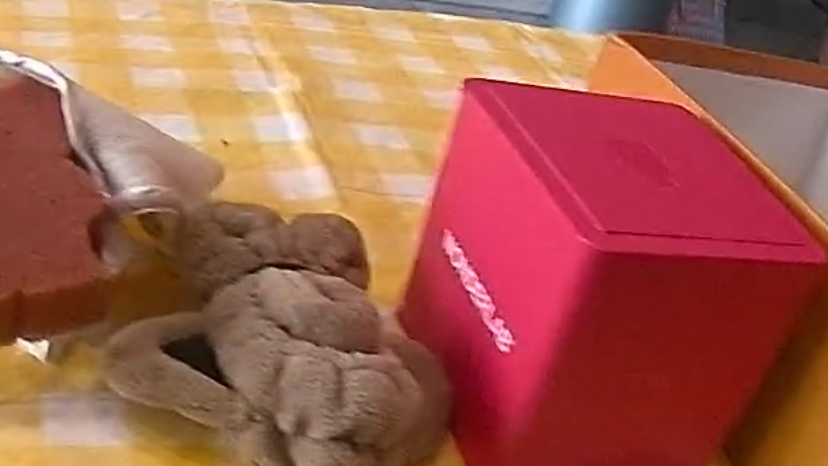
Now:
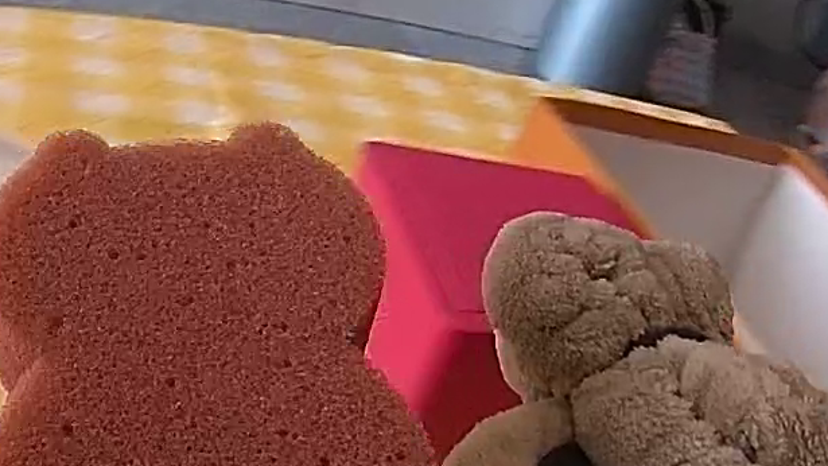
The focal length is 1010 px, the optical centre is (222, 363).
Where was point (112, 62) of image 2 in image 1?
[161, 38]
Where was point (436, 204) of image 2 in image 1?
[546, 131]
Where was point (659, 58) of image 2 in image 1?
[672, 13]
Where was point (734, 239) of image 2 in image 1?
[806, 162]
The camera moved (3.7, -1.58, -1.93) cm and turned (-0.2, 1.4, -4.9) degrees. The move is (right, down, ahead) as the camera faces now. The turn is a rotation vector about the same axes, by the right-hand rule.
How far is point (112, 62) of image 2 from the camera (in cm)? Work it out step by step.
Match in image 1: (161, 38)
Lens distortion: too large to triangulate
Depth ≈ 65.7 cm
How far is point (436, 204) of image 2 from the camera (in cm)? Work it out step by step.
Match in image 1: (546, 131)
Lens distortion: too large to triangulate
Depth ≈ 37.7 cm
